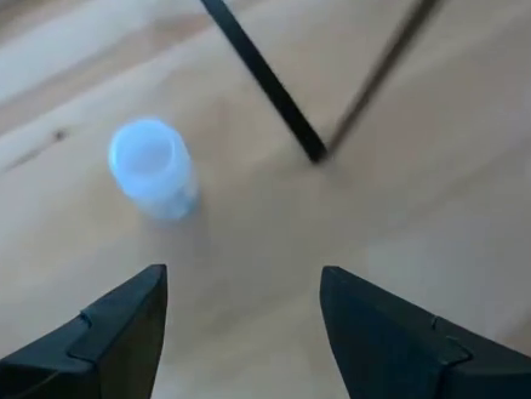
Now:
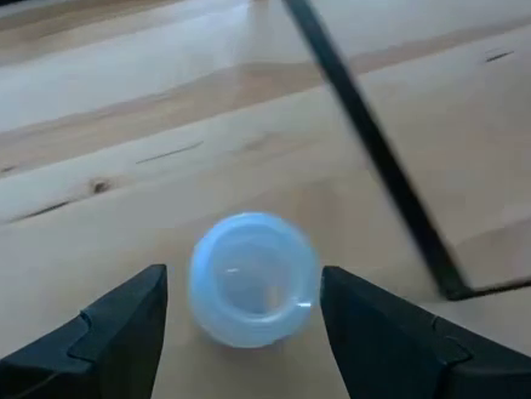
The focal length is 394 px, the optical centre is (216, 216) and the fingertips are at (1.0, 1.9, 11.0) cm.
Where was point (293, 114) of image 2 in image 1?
[194, 53]
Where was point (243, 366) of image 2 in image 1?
[178, 236]
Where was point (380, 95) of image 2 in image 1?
[255, 25]
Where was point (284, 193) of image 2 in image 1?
[191, 113]
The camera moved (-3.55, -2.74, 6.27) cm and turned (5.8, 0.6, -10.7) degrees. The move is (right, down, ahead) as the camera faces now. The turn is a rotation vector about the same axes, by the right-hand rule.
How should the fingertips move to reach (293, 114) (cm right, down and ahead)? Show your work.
In image 1: (194, 53)
Lens distortion: small
Corrected for the turn = (194, 53) rotated by (-5.8, -0.6, 10.7) degrees = (217, 96)
Parallax in x = 217 - 293 = -76 px
Pixels from centre = 217 - 216 = 1 px
Depth = (focal length * move right - pixels from centre * move ahead) / parallax = (394 * (-3.55) - 1 * 6.27) / (-76) = (-1398.7 - 6.27) / (-76) = -1404.97 / (-76) = 18.5 cm
Right of the camera = (x - centre x) * depth / focal length = (293 - 216) * 18.5 / 394 = 3.6 cm
Down from the camera = (y - centre y) * depth / focal length = (114 - 216) * 18.5 / 394 = -4.8 cm
From the fingertips = (right, down, depth) - fingertips = (3.6, -4.8, 18.5) - (1.0, 1.9, 11.0) = (2.6, -6.7, 7.5) cm
Would the fingertips close on that exact spot? no
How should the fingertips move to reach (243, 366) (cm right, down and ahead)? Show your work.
In image 1: (178, 236)
Lens distortion: small
Corrected for the turn = (178, 236) rotated by (-5.8, -0.6, 10.7) degrees = (167, 268)
Parallax in y = 268 - 366 = -98 px
Pixels from centre = 268 - 216 = 52 px
Depth = (focal length * move down - pixels from centre * move ahead) / parallax = (394 * (-2.74) - 52 * 6.27) / (-98) = (-1079.56 - 326.04) / (-98) = -1405.6 / (-98) = 14.3 cm
Right of the camera = (x - centre x) * depth / focal length = (243 - 216) * 14.3 / 394 = 1.0 cm
Down from the camera = (y - centre y) * depth / focal length = (366 - 216) * 14.3 / 394 = 5.4 cm
From the fingertips = (right, down, depth) - fingertips = (1.0, 5.4, 14.3) - (1.0, 1.9, 11.0) = (0.0, 3.5, 3.3) cm
Would the fingertips close on that exact spot? no
